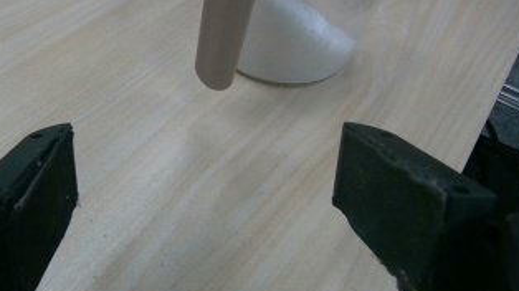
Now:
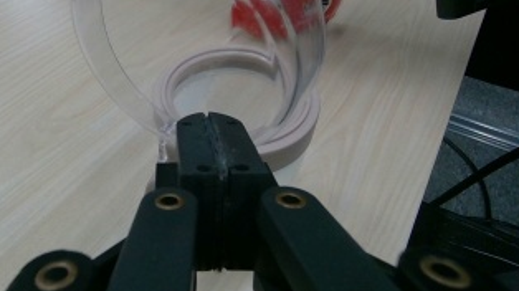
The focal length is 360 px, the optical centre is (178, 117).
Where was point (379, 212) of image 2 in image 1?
[461, 71]
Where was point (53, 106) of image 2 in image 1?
out of view
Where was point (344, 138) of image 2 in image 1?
[419, 0]
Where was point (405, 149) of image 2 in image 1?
[493, 17]
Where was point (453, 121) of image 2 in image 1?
hidden
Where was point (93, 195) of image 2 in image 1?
[120, 24]
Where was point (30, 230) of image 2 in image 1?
[44, 49]
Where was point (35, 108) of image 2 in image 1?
out of view
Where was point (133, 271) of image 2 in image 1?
on the gripper
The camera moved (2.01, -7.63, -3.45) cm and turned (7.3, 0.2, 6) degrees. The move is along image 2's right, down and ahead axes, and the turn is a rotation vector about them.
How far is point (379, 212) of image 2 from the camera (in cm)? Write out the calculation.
Same point in image 1: (461, 71)
Lens distortion: small
Without the rotation = (461, 71) rotated by (-7.3, -0.2, -6) degrees = (451, 88)
Shift in y = 88 − 212 = -124 px
Pixels from centre = 88 − 117 = -29 px
Depth = (focal length × move down − pixels from centre × move ahead) ÷ shift = (360 × (-7.63) − (-29) × (-3.45)) ÷ (-124) = (-2746.8 − 100.05) ÷ (-124) = -2846.85 ÷ (-124) = 23.0 cm
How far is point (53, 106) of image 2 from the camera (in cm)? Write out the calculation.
Same point in image 1: out of view, so can't triangulate
Depth ≈ 30.7 cm
